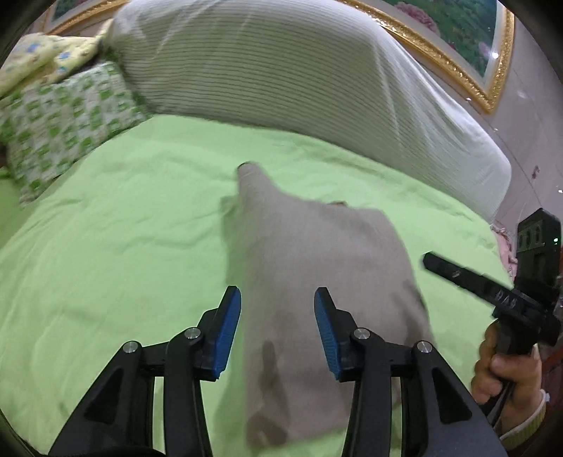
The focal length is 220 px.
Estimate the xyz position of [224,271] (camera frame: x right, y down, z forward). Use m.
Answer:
(-0.060, 0.037, 0.242)

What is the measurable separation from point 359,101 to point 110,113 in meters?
0.512

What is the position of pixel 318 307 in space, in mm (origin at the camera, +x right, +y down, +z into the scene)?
(21, 35, 107)

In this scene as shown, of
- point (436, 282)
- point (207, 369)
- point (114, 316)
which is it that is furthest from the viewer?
point (436, 282)

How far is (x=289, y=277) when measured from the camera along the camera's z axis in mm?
193

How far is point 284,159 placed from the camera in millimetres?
401

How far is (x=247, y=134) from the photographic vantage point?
40.8 centimetres

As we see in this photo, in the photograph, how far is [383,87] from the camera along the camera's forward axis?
0.326 metres

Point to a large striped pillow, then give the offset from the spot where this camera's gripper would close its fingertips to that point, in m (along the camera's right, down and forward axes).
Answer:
[282,77], offset (0.010, -0.381, 0.246)

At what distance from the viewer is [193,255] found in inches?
9.50

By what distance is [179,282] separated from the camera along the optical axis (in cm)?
21.5

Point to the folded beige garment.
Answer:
[317, 281]

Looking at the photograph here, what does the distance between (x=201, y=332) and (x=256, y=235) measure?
0.513 feet

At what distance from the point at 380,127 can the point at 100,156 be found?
564mm

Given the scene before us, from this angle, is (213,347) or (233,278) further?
(233,278)

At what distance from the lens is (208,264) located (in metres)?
0.241

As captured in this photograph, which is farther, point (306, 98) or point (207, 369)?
point (306, 98)

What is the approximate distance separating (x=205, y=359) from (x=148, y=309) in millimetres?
155

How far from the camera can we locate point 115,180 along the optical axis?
0.252 meters
